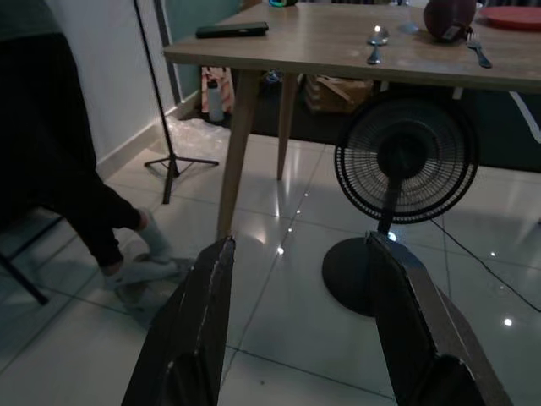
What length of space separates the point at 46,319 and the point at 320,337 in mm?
751

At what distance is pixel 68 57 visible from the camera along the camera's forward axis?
2.601 ft

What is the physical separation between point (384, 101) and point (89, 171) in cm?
72.7

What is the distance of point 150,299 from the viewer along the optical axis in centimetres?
96.3

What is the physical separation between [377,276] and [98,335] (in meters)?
1.02

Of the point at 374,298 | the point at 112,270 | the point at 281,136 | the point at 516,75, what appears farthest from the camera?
the point at 281,136

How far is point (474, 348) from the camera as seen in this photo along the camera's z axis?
0.223 feet

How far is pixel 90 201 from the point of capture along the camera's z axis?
0.83 m

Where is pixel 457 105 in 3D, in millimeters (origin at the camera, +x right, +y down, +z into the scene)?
(390, -207, 750)

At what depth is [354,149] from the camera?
0.83 metres

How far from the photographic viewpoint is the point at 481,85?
0.54m

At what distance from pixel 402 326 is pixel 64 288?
1191 mm

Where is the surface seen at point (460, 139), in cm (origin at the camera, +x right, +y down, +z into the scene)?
(40.9, -14.0, 77.5)

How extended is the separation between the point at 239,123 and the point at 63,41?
1.417 ft

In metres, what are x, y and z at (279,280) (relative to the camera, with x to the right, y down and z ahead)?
(0.015, 0.235, 1.067)

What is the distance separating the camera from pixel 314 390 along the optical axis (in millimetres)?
820

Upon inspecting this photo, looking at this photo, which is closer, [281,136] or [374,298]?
[374,298]

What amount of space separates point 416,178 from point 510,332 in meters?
0.50

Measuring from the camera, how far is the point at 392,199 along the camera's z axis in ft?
2.72

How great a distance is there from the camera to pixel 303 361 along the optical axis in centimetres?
87.1

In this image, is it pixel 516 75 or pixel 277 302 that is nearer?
pixel 516 75

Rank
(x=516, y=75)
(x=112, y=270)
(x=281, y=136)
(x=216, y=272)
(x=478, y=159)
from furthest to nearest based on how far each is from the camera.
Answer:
(x=281, y=136), (x=112, y=270), (x=478, y=159), (x=516, y=75), (x=216, y=272)

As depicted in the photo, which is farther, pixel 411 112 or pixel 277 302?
pixel 277 302
